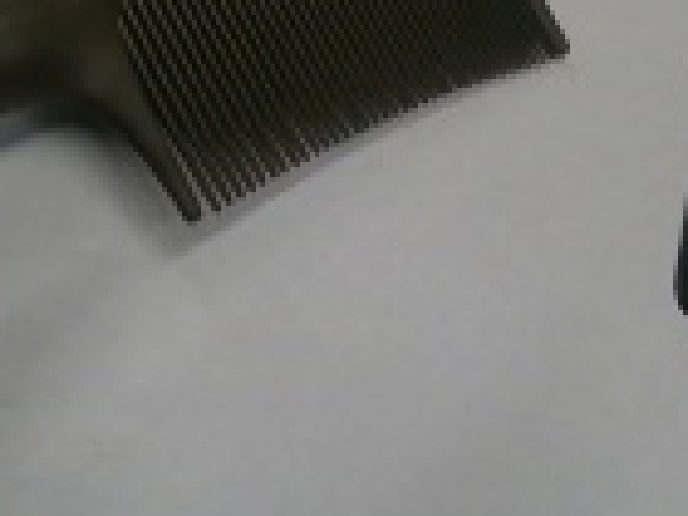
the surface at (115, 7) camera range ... 161 mm.
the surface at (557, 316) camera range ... 201 mm.
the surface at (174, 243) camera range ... 165 mm.
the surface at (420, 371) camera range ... 181 mm.
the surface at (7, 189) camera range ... 154 mm.
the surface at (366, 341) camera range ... 177 mm.
